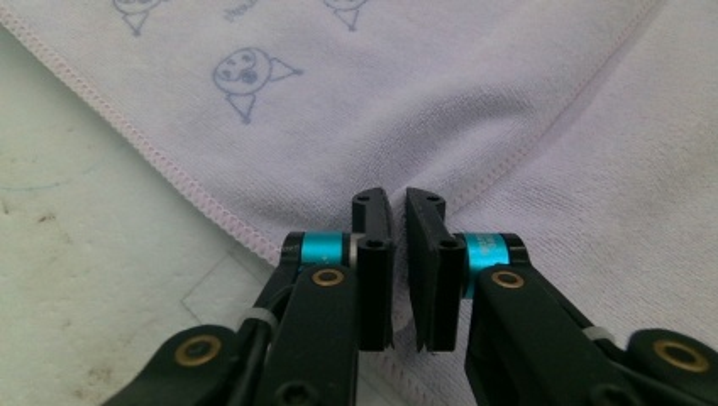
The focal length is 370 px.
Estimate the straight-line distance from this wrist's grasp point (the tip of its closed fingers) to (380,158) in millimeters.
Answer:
22

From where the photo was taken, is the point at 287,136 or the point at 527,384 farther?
the point at 287,136

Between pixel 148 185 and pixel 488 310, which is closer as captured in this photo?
pixel 488 310

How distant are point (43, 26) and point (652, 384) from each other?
0.639 ft

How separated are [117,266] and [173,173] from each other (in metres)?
0.033

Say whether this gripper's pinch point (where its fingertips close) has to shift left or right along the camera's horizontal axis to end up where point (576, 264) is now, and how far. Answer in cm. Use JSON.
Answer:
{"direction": "right", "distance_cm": 5.2}

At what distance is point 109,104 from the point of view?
11.7 cm

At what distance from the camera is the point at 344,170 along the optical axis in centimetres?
11.2

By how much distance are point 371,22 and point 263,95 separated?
0.194ft

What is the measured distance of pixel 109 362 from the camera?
0.336 feet

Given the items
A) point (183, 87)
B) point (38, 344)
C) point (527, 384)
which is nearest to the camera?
point (527, 384)

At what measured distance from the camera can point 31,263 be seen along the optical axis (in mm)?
112

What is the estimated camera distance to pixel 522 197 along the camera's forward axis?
0.116 m

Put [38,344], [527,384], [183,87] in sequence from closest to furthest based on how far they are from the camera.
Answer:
[527,384] → [38,344] → [183,87]

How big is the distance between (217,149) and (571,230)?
0.109m

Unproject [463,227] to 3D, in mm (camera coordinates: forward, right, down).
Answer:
(110, 31, 7)

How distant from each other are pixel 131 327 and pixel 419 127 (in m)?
0.107

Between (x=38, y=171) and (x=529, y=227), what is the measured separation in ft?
0.527

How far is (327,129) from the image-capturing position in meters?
0.123

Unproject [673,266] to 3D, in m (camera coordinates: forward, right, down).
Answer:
(0.107, 0.092, 0.019)

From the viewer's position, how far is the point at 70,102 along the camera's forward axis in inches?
5.20

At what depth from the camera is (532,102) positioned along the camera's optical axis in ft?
0.444

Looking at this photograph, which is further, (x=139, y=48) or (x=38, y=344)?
(x=139, y=48)

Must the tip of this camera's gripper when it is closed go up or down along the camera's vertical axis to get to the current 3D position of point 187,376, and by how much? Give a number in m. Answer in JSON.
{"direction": "down", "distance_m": 0.017}

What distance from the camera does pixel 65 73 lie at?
125 mm

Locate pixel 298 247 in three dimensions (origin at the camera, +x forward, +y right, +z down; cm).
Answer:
(8.2, -1.3, 1.0)

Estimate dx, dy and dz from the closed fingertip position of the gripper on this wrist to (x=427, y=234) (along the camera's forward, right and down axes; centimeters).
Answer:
(-3.2, 0.6, -0.1)
